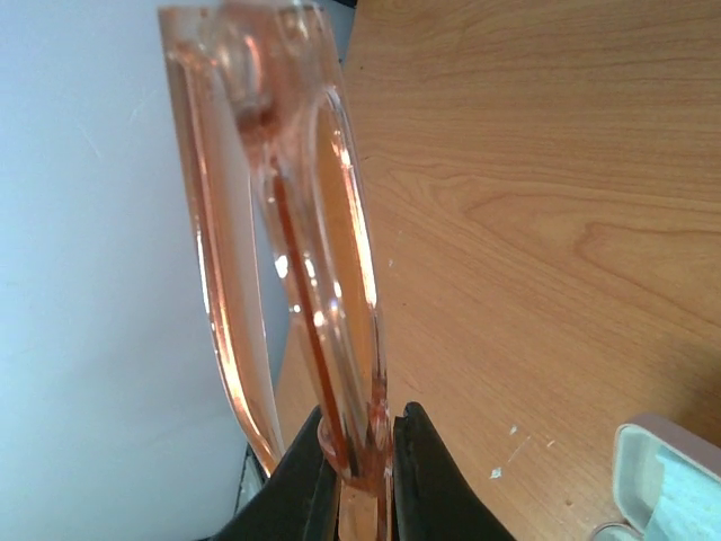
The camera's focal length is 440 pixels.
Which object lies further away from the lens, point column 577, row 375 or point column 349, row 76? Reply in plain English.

That's point column 349, row 76.

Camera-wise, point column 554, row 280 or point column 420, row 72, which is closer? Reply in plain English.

Point column 554, row 280, by the look of it.

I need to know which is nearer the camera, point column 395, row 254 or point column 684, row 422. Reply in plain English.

Going with point column 684, row 422.

